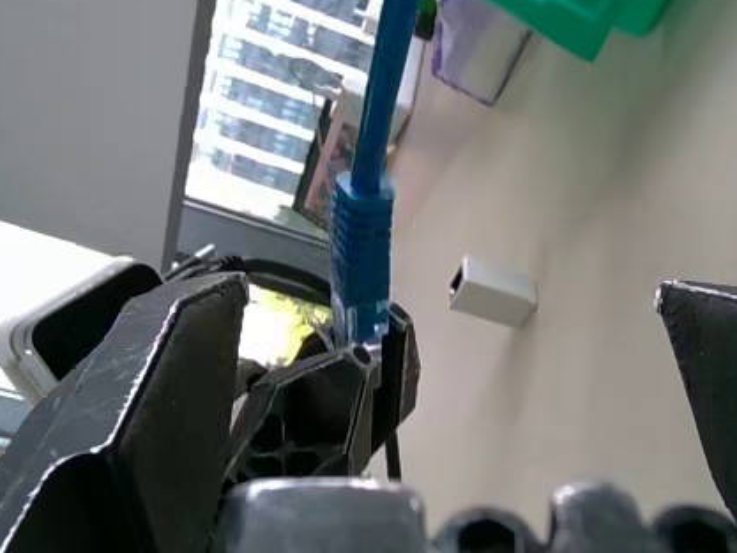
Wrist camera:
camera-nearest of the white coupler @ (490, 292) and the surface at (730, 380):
surface at (730, 380)
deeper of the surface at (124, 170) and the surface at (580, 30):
surface at (124, 170)
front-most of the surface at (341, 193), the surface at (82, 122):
surface at (341, 193)
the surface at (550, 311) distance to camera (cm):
28.5
